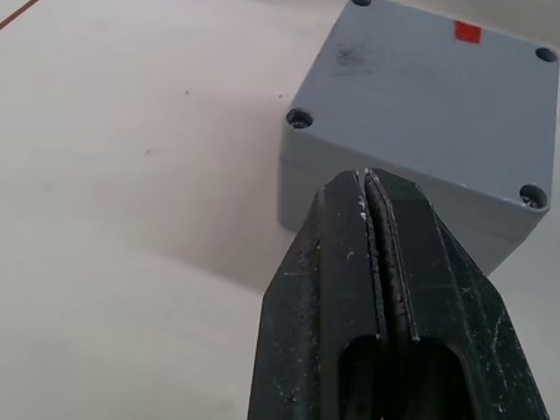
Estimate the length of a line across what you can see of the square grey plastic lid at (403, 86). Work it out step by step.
Real size ≈ 7.3 cm
Endpoints: (316, 61), (554, 131)
Apparent size = √((554 - 316)² + (131 - 61)²) = 248 px
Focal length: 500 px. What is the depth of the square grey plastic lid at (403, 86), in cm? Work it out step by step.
Depth = focal length × real size / apparent size = 500 × 7.3 / 248 = 14.7 cm
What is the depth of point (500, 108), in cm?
14.5
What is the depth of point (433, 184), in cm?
12.8
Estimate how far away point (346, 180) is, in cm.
8.5
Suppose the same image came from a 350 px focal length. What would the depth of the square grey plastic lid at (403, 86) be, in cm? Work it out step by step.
Depth = focal length × real size / apparent size = 350 × 7.3 / 248 = 10.3 cm
